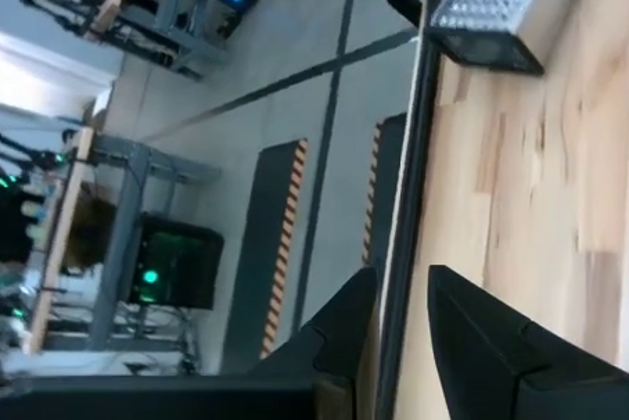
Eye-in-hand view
Q: What move in the plane normal to the approach direction makes the tool tip face the grater head-on? A rough figure will do.
A: 12 centimeters to the right, then 8 centimeters up
Q: 30 centimeters forward along the gripper axis — would that still leave it short of the grater?
A: yes
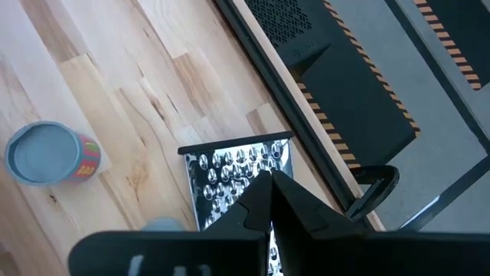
Q: 30 centimeters forward along the gripper axis — would that still leave it short of the silvery-blue can @ (51, 153)?
A: no
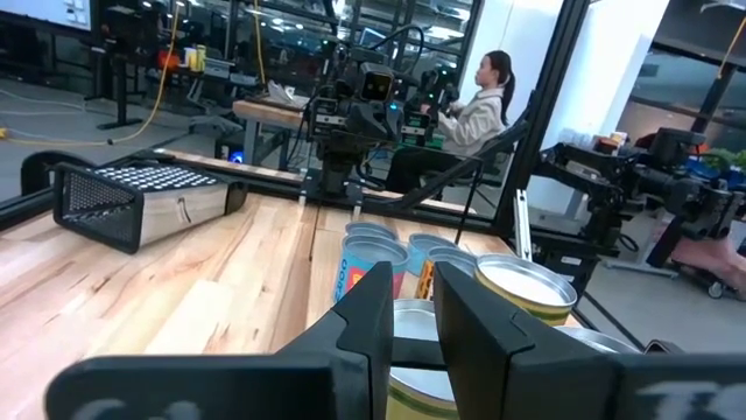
Q: 20 centimeters forward along the gripper axis — would that still leave it short of the can @ (529, 285)?
A: no
